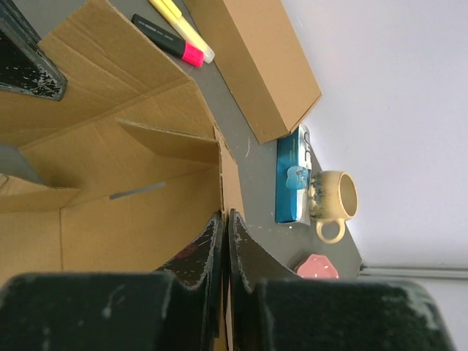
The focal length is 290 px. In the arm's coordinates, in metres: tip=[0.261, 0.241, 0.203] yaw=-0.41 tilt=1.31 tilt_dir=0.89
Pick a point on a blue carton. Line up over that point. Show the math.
Blue carton: at (295, 149)
Going straight down, the gripper lands at: (117, 236)
Error right in the picture ≈ 0.316 m
Error up in the picture ≈ 0.186 m
Picture right, in the arm's axes = (cos(yaw), sin(yaw)) = (cos(-0.41), sin(-0.41)) = (0.917, -0.399)
Picture up, in the arm's axes = (-sin(yaw), cos(yaw)) = (0.399, 0.917)
Move = error right × picture right + error up × picture up = 0.316 × (0.917, -0.399) + 0.186 × (0.399, 0.917) = (0.364, 0.044) m
New position = tip + move = (0.261, 0.241) + (0.364, 0.044) = (0.625, 0.285) m
Length of the move = √(0.364² + 0.044²) = 0.367 m
Lined up already (within 0.02 m)? 0.367 ≥ 0.02, so no
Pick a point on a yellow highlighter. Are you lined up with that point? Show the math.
Yellow highlighter: at (176, 17)
Going straight down, the gripper lands at: (117, 236)
Error right in the picture ≈ 0.059 m
Error up in the picture ≈ 0.306 m
Picture right, in the arm's axes = (cos(yaw), sin(yaw)) = (cos(-0.41), sin(-0.41)) = (0.917, -0.399)
Picture up, in the arm's axes = (-sin(yaw), cos(yaw)) = (0.399, 0.917)
Move = error right × picture right + error up × picture up = 0.059 × (0.917, -0.399) + 0.306 × (0.399, 0.917) = (0.176, 0.257) m
New position = tip + move = (0.261, 0.241) + (0.176, 0.257) = (0.437, 0.498) m
Length of the move = √(0.176² + 0.257²) = 0.311 m
Lined up (within 0.02 m)? 0.311 ≥ 0.02, so no
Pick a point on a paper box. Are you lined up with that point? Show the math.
Paper box: at (262, 63)
Going straight down, the gripper lands at: (117, 236)
Error right in the picture ≈ 0.189 m
Error up in the picture ≈ 0.281 m
Picture right, in the arm's axes = (cos(yaw), sin(yaw)) = (cos(-0.41), sin(-0.41)) = (0.917, -0.399)
Picture up, in the arm's axes = (-sin(yaw), cos(yaw)) = (0.399, 0.917)
Move = error right × picture right + error up × picture up = 0.189 × (0.917, -0.399) + 0.281 × (0.399, 0.917) = (0.285, 0.182) m
New position = tip + move = (0.261, 0.241) + (0.285, 0.182) = (0.546, 0.423) m
Length of the move = √(0.285² + 0.182²) = 0.338 m
Lined up (within 0.02 m)? 0.338 ≥ 0.02, so no
